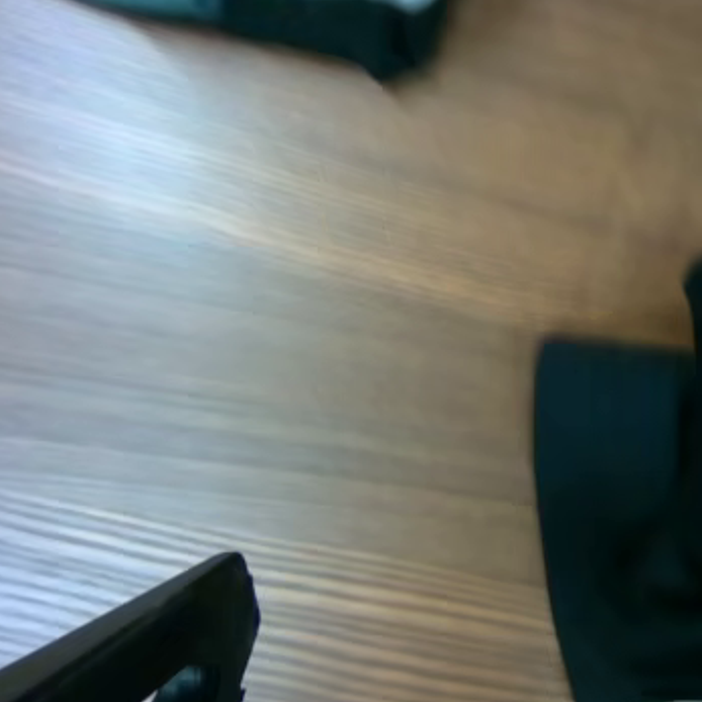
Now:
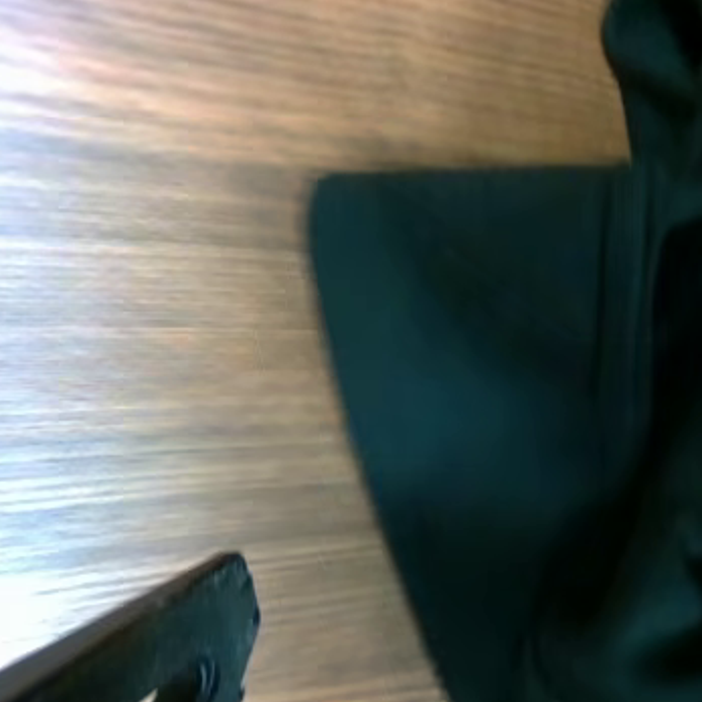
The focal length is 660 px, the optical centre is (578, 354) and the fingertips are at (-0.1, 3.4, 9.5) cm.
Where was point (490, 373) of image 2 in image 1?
[606, 441]
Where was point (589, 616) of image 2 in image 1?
[627, 564]
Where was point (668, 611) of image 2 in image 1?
[665, 572]
